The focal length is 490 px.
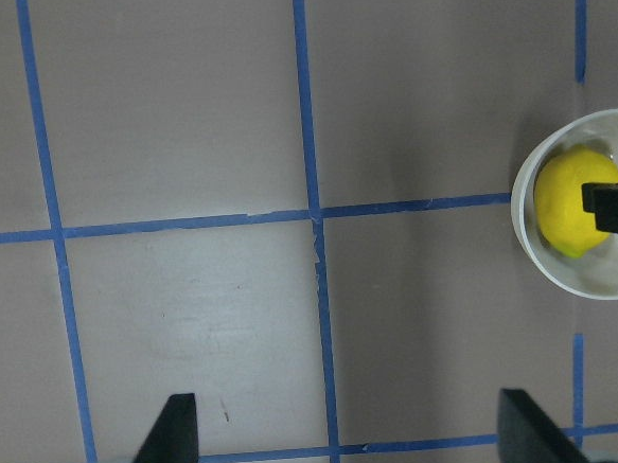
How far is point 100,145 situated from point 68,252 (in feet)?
0.344

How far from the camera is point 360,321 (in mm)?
467

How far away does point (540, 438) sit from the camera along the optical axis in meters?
0.119

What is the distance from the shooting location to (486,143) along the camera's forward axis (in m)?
0.440

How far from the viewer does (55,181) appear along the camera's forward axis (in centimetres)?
44.4

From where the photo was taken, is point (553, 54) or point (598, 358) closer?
point (553, 54)

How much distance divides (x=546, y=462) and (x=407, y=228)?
0.342m

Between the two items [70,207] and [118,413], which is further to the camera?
[118,413]

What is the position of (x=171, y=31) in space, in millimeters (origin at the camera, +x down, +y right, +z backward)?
(-174, -120, -422)

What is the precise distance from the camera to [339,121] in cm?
43.5

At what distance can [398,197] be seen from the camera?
44.7cm

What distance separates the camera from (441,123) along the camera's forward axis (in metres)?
0.436

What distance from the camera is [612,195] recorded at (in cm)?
32.4

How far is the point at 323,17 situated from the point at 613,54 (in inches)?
10.09

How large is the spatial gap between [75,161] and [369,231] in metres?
0.274

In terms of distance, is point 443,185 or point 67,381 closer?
point 443,185

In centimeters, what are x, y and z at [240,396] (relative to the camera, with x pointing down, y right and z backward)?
(16.1, -6.7, -48.0)

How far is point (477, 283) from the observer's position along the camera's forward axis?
462 millimetres

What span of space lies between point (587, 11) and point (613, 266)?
23.0 centimetres

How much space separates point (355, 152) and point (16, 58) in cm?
31.0

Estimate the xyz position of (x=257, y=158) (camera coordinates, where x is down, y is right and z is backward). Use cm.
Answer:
(-6.6, -4.7, -44.1)
